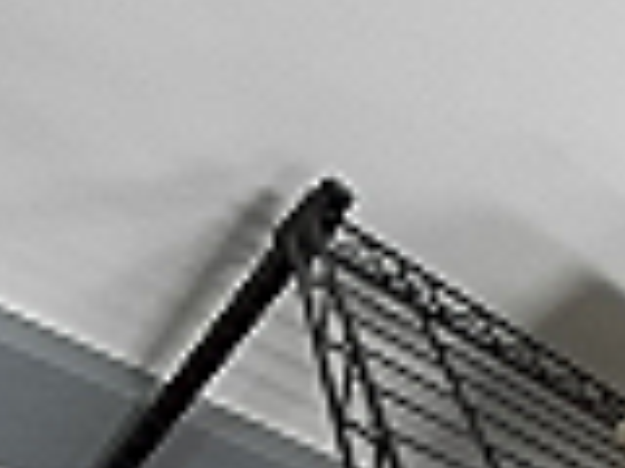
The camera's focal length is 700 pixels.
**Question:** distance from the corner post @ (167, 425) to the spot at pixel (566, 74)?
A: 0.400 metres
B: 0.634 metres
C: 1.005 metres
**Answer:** A

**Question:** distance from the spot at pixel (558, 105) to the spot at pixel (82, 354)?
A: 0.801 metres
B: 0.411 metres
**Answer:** B

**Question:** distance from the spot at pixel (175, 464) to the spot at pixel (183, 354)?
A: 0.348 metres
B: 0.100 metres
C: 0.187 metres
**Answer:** B

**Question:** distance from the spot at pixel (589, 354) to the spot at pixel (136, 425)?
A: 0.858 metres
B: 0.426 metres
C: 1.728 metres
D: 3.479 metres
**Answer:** B

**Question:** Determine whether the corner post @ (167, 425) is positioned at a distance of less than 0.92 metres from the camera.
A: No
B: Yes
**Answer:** B

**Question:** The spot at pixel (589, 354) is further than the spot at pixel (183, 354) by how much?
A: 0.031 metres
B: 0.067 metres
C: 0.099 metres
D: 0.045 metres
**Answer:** C

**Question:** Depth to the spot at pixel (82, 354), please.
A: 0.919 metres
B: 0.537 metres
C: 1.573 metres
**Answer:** B

